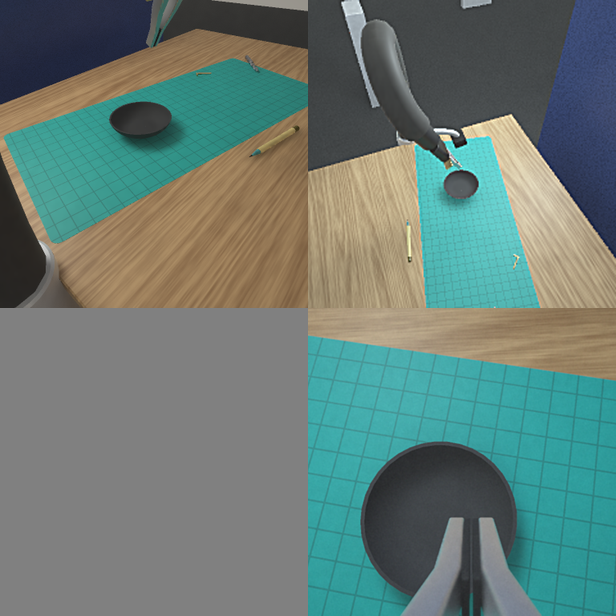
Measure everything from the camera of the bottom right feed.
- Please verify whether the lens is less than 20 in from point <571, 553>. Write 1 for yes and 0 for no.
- 1
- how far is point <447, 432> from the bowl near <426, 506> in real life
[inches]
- Around 2.7 in
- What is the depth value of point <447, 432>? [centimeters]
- Around 27.7 cm
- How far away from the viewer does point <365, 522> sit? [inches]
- Around 9.2 in
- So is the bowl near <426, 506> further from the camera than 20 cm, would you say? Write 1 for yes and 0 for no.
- 1
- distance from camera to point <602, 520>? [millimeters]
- Around 256 mm
